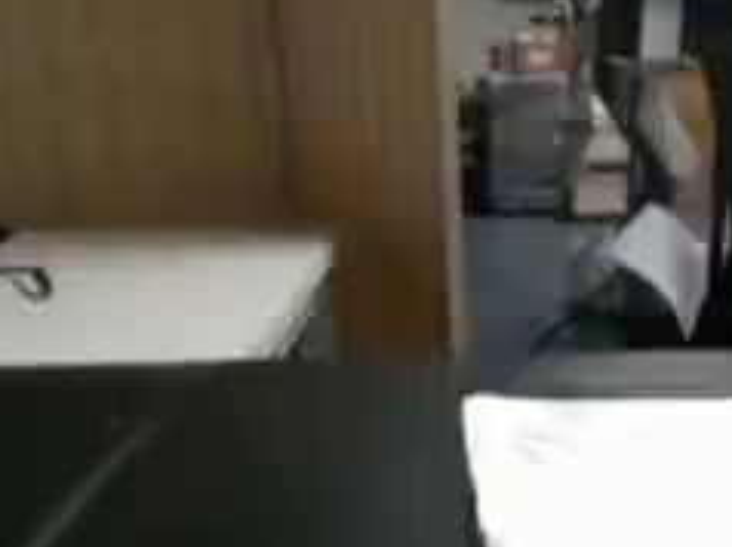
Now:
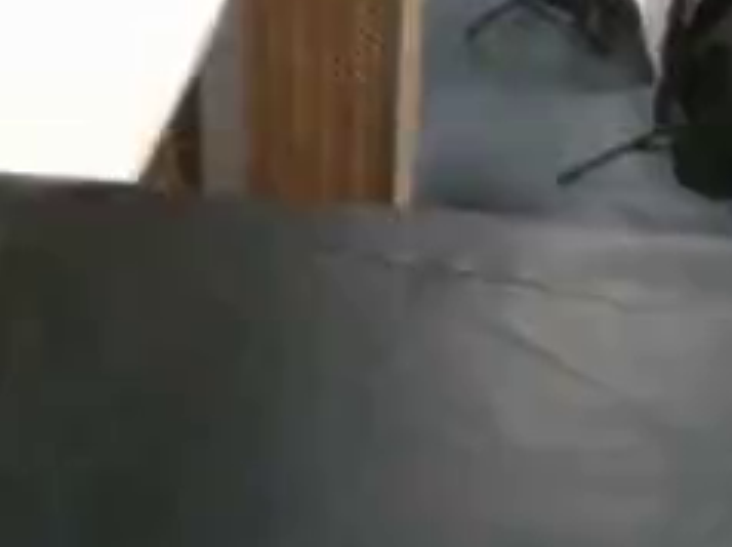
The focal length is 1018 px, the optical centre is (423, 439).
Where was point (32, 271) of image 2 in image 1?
[211, 399]
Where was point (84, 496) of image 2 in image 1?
[255, 476]
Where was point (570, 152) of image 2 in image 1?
hidden
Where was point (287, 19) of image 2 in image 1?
[367, 311]
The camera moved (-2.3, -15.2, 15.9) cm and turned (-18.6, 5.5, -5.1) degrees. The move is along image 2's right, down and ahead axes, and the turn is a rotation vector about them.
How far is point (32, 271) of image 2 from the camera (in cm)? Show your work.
Same point in image 1: (211, 399)
Lens distortion: small
Corrected for the turn = (211, 399) rotated by (18.6, -5.5, 5.1) degrees = (107, 20)
Shift in y = 20 − 271 = -251 px
Pixels from centre = 20 − 439 = -419 px
Depth = (focal length × move down − pixels from centre × move ahead) / shift = (1018 × (-15.2) − (-419) × 15.9) / (-251) = (-15473.6 − (-6662.1)) / (-251) = -8811.5 / (-251) = 35.1 cm
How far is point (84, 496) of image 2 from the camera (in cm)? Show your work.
Same point in image 1: (255, 476)
Lens distortion: small
Corrected for the turn = (255, 476) rotated by (18.6, -5.5, 5.1) degrees = (154, 113)
Shift in y = 113 − 496 = -383 px
Pixels from centre = 113 − 439 = -326 px
Depth = (focal length × move down − pixels from centre × move ahead) / shift = (1018 × (-15.2) − (-326) × 15.9) / (-383) = (-15473.6 − (-5183.4)) / (-383) = -10290.2 / (-383) = 26.9 cm
